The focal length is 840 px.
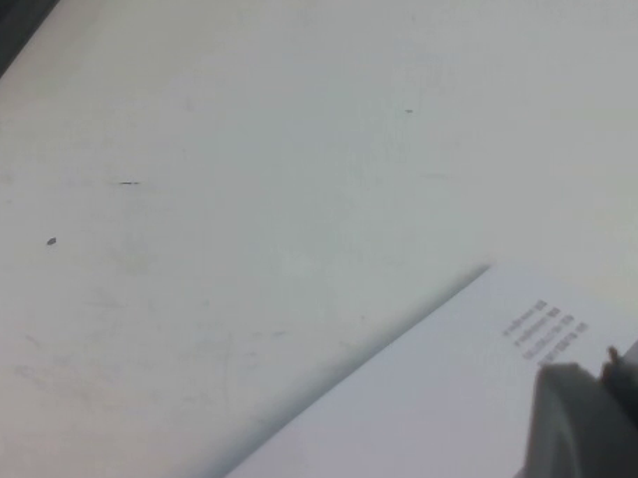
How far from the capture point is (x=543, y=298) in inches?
12.40

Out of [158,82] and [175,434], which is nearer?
[175,434]

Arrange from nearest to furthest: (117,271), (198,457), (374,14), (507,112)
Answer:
(198,457) → (117,271) → (507,112) → (374,14)

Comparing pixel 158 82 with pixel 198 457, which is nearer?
pixel 198 457

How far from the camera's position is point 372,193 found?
0.36 m

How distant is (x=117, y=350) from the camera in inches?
11.31

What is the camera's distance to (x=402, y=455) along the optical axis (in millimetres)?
257

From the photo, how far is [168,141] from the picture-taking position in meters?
0.39

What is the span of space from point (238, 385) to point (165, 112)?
177 mm

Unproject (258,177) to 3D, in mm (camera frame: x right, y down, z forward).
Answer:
(-26, -27, 370)

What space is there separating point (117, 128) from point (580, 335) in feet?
0.74

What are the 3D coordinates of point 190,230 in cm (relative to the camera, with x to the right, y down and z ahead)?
(-5.2, -0.3, 34.0)

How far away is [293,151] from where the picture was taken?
1.269 ft

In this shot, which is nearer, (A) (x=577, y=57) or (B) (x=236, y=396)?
(B) (x=236, y=396)

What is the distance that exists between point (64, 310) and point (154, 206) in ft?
0.22

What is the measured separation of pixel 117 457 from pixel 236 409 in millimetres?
40

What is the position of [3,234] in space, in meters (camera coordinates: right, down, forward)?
(-0.126, -0.002, 0.332)

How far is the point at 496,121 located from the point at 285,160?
0.350ft

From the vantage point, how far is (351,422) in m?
0.27

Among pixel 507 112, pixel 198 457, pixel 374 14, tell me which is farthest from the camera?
pixel 374 14

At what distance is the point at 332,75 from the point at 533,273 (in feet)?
0.56

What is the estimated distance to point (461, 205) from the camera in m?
0.36

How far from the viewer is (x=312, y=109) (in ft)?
1.36
